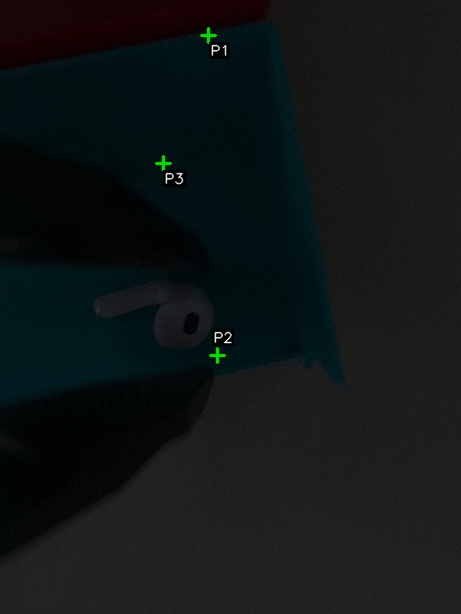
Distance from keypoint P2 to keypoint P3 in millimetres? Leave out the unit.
58
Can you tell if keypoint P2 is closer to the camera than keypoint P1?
No.
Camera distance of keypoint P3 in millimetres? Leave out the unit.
106
